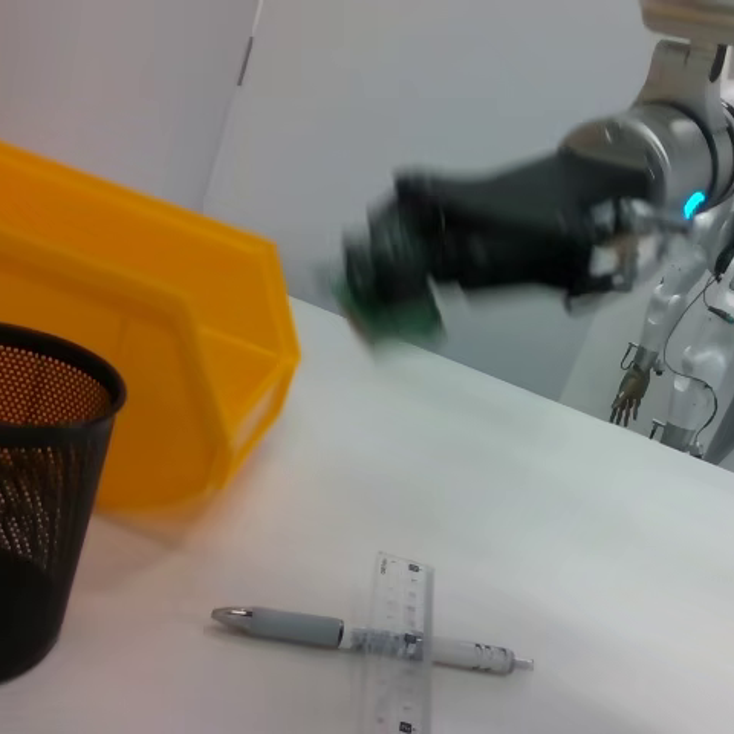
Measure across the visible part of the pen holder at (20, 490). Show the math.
True size ≈ 12.0 cm
Edge pixels: (42, 332), (42, 659)
Apparent size = 659 − 332 = 327 px
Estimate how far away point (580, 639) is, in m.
0.480
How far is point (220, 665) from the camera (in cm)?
37.3
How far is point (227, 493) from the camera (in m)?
0.496
